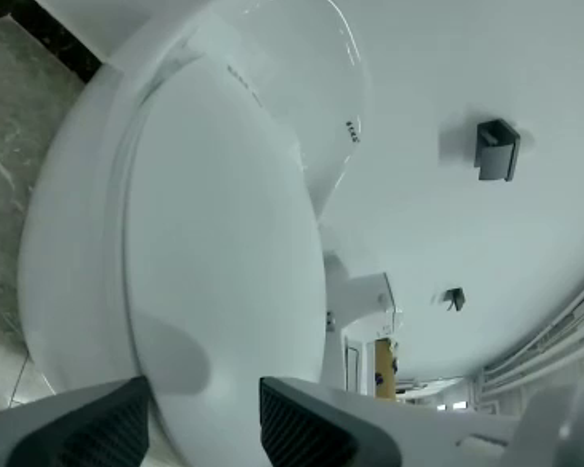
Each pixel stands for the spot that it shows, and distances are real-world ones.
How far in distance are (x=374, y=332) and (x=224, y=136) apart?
1.19 meters

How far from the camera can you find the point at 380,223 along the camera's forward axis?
1074mm

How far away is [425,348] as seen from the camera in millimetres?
2619

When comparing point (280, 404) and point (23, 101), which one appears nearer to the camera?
point (280, 404)

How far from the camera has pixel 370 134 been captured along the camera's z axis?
0.77m

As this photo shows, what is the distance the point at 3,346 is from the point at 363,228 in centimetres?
121.7

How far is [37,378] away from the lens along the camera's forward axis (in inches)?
8.75

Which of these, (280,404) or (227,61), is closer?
(280,404)

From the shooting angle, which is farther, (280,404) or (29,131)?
(29,131)

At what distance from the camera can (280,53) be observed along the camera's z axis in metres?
0.31

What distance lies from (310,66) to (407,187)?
70.5 cm

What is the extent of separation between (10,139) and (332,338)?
1226 millimetres

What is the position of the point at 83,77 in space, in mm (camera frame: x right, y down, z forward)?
(-568, -511, 487)

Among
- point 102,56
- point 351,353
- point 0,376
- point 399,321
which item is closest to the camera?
point 0,376

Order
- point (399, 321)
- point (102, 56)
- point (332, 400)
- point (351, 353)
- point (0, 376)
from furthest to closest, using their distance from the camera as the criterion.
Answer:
1. point (399, 321)
2. point (351, 353)
3. point (102, 56)
4. point (0, 376)
5. point (332, 400)

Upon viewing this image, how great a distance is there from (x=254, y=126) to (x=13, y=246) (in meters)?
0.48

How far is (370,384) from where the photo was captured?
1516 millimetres

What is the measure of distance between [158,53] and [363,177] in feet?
2.67

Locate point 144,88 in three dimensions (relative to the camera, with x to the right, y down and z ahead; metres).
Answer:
(-0.097, -0.110, 0.141)

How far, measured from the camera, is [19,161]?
0.29 m

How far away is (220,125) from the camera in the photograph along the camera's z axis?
0.20 m

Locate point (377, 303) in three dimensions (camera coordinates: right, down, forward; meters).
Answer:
(0.360, 0.277, 1.004)

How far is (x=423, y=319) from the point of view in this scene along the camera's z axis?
6.342 ft
